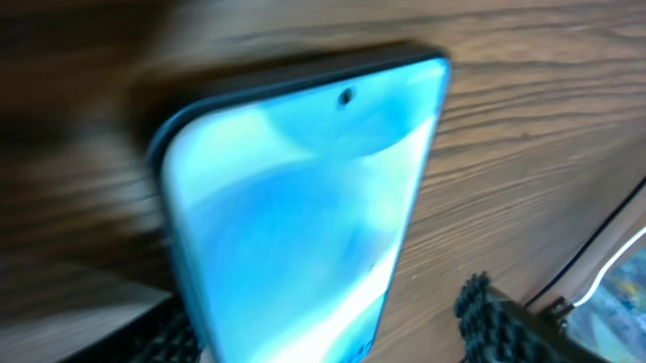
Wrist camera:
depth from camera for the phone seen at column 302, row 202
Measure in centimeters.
7.8 centimeters
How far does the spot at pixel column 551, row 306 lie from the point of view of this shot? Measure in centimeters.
45.3 centimeters
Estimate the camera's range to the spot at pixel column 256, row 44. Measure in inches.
2.6 inches
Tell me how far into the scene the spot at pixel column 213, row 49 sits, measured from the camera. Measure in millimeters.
62 millimeters
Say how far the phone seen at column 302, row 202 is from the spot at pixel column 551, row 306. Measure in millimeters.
522 millimeters
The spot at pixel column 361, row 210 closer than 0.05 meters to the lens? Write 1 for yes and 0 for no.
0
